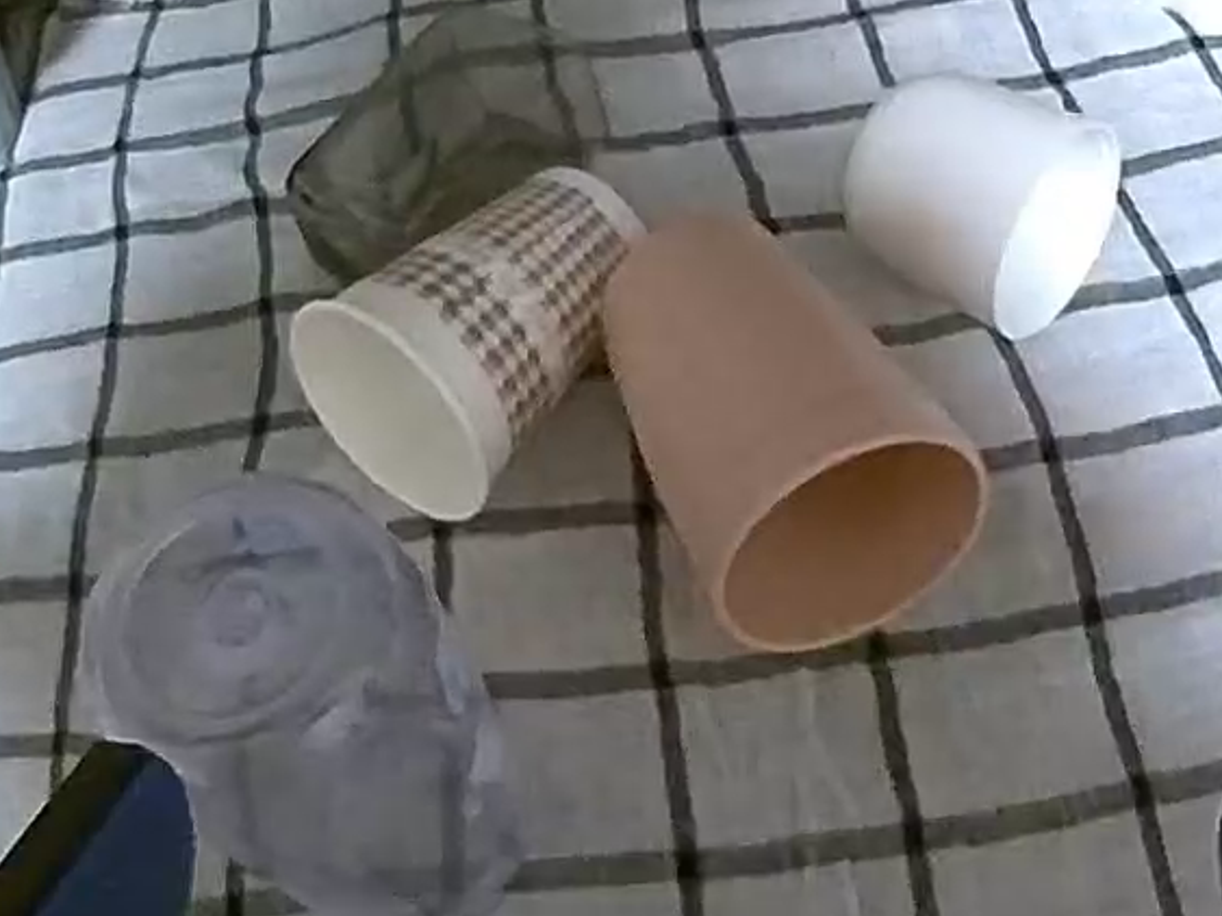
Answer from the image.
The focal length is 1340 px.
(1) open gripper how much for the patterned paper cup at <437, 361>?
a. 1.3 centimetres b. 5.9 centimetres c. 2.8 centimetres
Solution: b
